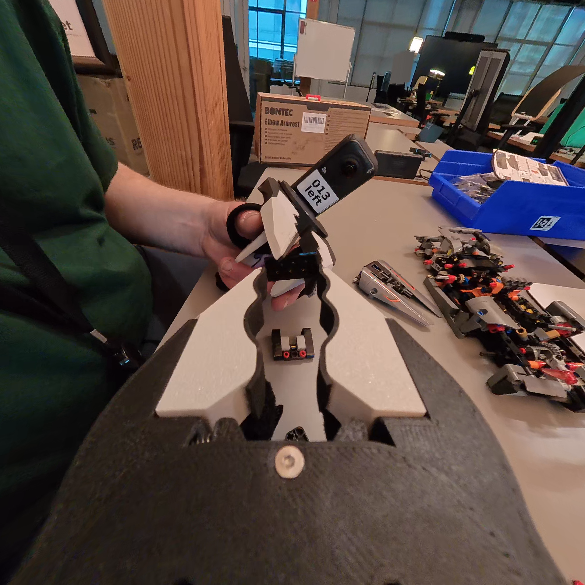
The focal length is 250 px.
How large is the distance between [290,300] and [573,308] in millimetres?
398

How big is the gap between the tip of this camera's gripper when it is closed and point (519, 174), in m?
0.69

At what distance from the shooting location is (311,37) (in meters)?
3.34

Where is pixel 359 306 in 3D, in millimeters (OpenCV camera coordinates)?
(27, 6, 100)

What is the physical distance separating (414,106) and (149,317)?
5.00m

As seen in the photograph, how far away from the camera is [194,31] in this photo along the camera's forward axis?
46.8 cm

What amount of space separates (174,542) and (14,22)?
0.953ft

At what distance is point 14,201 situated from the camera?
0.552 ft

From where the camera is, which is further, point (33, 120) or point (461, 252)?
point (461, 252)

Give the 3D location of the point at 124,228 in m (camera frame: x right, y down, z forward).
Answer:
(-0.225, -0.085, 0.328)

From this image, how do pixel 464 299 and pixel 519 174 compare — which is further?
pixel 519 174

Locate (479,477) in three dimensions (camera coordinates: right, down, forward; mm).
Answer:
(39, 38, 51)

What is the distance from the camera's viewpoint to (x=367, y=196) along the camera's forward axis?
585mm

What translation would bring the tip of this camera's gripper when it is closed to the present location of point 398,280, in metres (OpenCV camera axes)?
(0.140, -0.001, 0.173)

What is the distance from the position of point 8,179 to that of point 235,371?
215 mm

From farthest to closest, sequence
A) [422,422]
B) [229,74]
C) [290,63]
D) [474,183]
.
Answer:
[290,63]
[229,74]
[474,183]
[422,422]

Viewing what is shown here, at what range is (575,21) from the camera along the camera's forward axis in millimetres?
4692

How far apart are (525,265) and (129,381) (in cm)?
55.9

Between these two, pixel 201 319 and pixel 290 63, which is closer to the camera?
pixel 201 319

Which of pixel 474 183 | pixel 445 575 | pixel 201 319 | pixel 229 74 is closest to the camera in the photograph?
pixel 445 575

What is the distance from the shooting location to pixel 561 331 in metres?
0.26

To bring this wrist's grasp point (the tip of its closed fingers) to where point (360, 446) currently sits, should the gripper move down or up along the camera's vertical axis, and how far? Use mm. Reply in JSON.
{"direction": "down", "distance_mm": 47}

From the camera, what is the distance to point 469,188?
1.736 ft

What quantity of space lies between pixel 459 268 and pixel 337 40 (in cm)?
462.5

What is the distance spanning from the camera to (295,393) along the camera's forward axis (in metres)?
0.21

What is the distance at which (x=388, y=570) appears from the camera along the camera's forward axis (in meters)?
0.04

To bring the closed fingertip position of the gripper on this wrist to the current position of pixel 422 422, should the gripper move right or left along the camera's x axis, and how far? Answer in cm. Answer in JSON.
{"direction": "right", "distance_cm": 3.2}
